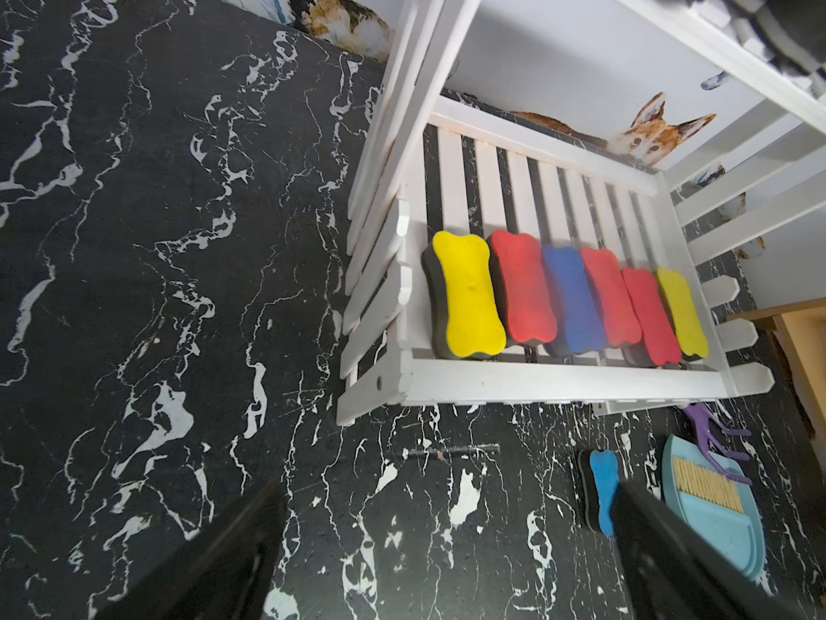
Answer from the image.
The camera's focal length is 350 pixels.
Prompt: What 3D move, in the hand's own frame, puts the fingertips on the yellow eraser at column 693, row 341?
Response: 191 mm right; 60 mm down; 167 mm forward

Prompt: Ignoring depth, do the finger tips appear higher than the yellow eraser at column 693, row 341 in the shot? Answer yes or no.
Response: no

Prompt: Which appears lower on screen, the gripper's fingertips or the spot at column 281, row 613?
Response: the spot at column 281, row 613

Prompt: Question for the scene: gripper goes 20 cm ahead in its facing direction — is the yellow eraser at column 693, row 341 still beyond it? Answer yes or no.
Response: no

